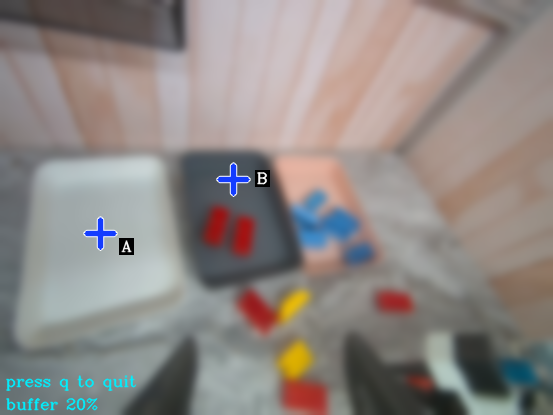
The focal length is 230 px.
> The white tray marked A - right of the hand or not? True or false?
false
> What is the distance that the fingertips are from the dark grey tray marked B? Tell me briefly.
Estimated at 44.8 cm.
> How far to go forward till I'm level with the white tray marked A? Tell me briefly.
26.8 cm from the fingertips.
